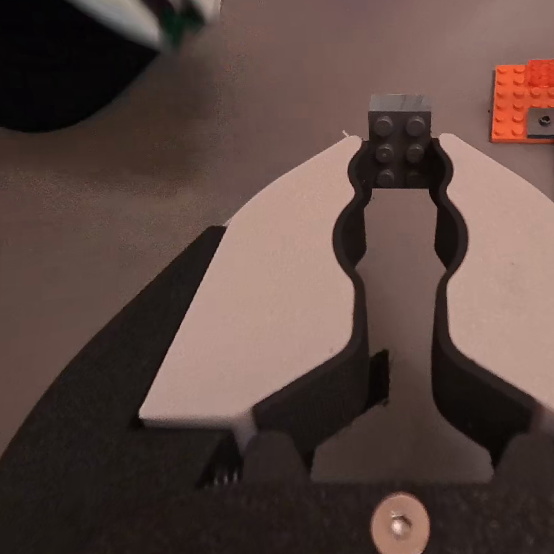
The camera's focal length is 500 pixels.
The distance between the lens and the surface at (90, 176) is 294 millimetres.
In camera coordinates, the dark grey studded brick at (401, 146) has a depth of 123 millimetres.
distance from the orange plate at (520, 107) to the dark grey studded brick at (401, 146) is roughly 124 millimetres
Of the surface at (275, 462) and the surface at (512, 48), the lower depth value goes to the surface at (275, 462).
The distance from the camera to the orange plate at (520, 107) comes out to 206 millimetres.
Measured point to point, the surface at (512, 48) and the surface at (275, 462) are 246 millimetres apart.
